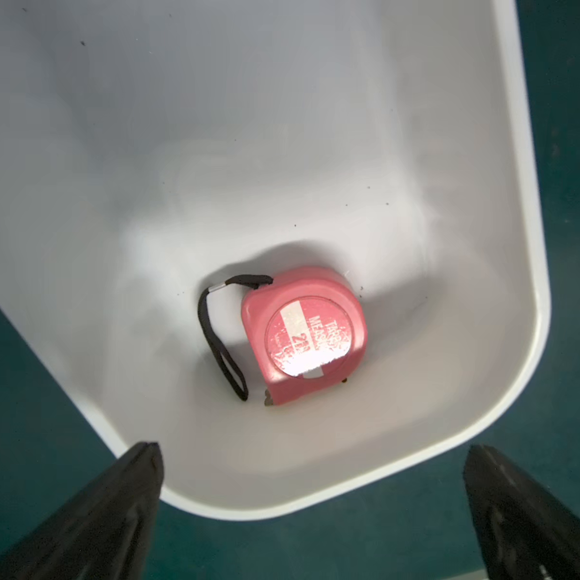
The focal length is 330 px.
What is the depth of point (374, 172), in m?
0.154
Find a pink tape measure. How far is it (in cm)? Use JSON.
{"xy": [301, 309], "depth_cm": 15.2}
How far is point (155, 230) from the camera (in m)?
0.152
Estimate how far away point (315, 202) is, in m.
0.156
